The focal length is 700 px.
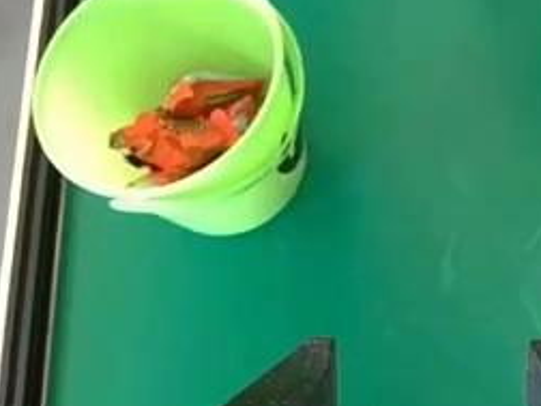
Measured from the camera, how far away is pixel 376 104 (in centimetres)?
48.0

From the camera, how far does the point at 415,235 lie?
1.434 feet

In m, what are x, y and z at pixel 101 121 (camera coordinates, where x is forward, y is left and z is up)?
(0.454, 0.102, 0.050)

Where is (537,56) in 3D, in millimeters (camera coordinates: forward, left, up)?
(455, -180, 99)

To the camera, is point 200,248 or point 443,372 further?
point 200,248

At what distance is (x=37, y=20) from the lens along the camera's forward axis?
22.90 inches

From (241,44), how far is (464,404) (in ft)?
0.873

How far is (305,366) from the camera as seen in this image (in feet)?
0.304

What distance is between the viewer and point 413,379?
0.404 metres

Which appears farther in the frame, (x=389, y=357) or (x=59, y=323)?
(x=59, y=323)

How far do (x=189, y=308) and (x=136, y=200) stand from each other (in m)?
0.118

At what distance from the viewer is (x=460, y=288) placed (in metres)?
0.415

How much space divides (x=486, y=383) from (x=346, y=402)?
84 mm

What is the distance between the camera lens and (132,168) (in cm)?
44.8

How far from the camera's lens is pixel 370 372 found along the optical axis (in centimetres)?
41.4

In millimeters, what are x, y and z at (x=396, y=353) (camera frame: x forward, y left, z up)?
(413, -77, -91)

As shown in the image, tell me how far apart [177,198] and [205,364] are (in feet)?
0.419

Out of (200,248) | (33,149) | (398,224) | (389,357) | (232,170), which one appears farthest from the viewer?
(33,149)

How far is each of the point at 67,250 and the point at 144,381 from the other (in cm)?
11.6

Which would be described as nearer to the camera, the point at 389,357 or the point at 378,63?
the point at 389,357

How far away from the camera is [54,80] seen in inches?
16.82

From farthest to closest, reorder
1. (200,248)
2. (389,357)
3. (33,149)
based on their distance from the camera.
(33,149)
(200,248)
(389,357)

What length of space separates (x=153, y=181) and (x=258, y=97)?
3.88 inches
